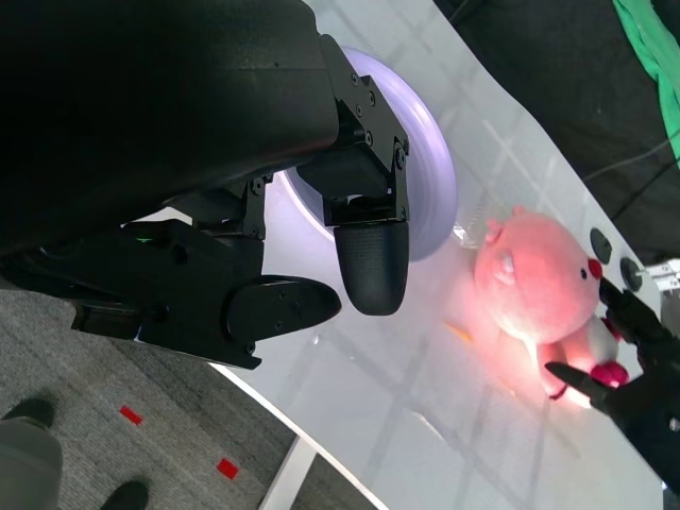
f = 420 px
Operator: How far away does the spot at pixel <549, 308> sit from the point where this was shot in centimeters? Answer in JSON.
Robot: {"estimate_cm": 35.5}
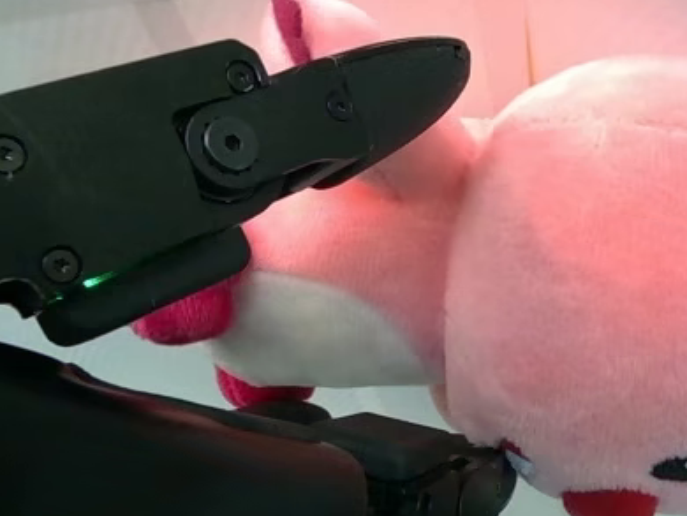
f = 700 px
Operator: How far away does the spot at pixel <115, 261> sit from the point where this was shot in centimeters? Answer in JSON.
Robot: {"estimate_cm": 7.5}
